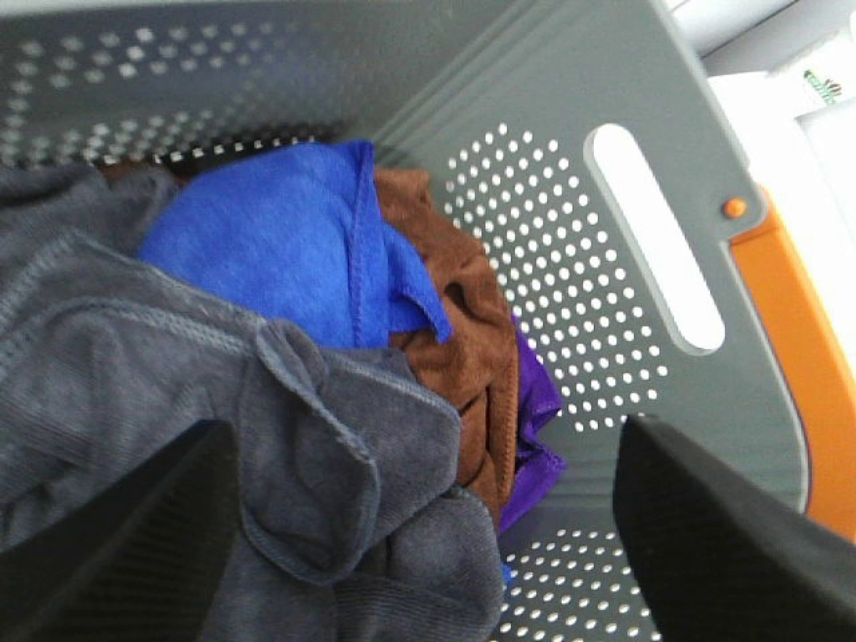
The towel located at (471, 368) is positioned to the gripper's right.
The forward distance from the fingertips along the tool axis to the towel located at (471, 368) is 0.174 meters.
